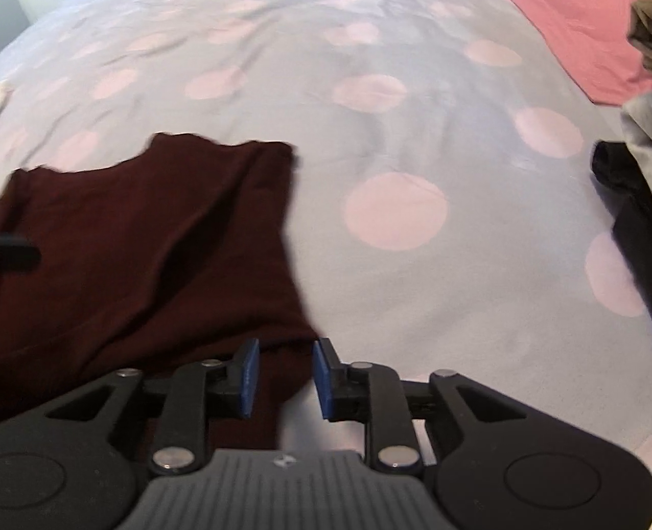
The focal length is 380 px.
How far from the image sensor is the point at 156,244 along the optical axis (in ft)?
0.816

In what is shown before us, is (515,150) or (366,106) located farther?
(366,106)

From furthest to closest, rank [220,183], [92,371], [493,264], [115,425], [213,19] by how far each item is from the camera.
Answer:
[213,19], [220,183], [493,264], [92,371], [115,425]

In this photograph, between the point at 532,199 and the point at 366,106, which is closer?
the point at 532,199

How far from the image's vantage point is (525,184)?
0.860 feet

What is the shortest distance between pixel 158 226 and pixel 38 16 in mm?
3013

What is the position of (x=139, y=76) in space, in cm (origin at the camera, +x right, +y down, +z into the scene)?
(-24.5, -25.3, 42.2)

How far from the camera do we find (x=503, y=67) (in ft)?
1.178

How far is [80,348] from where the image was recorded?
203 millimetres

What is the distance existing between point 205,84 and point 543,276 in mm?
382

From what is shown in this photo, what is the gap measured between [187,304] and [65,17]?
4.215 feet

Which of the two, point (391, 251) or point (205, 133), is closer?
point (391, 251)

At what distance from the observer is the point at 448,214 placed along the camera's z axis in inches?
9.94

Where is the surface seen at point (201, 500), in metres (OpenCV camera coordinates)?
(-0.017, 0.034, 0.046)

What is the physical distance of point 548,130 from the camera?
0.970 ft

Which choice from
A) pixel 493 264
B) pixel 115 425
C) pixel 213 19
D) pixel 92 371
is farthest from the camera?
pixel 213 19

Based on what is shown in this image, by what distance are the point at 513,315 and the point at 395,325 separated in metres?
0.073

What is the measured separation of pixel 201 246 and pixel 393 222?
12.8cm

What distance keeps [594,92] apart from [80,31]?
40.09 inches

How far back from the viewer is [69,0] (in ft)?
3.517

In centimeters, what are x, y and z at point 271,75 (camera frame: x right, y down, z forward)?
(-5.6, -20.5, 37.5)

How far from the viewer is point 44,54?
621 millimetres

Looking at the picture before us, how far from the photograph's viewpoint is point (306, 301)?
22.6 cm
